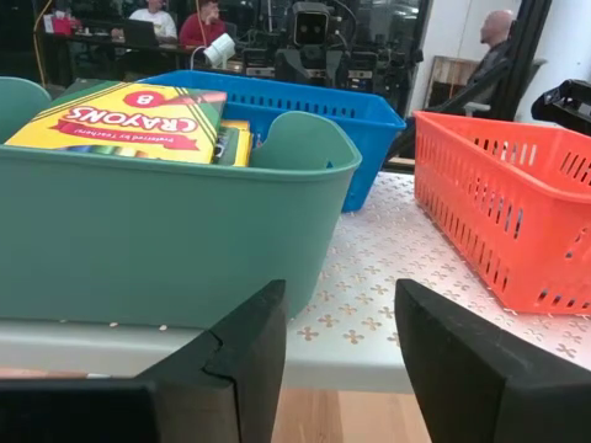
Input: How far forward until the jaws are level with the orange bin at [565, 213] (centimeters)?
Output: Close to 5.4 cm.
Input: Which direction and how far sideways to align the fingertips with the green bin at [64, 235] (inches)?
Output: 3.5 in left, approximately.
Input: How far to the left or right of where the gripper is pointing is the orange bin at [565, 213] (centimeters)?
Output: Roughly 9.2 cm right for the orange bin at [565, 213].
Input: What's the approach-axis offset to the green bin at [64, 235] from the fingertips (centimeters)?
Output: It's 2.1 cm.
